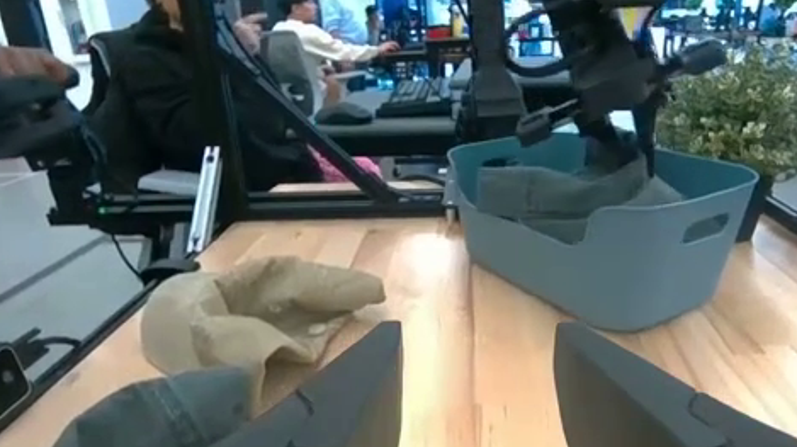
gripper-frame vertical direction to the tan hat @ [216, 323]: down
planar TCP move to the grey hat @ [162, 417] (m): 0.171 left, 0.149 down
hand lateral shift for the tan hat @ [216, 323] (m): 0.172 left
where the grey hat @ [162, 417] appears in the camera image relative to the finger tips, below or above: below
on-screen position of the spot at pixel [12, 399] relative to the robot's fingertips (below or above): below
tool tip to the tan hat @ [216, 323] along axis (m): 0.266
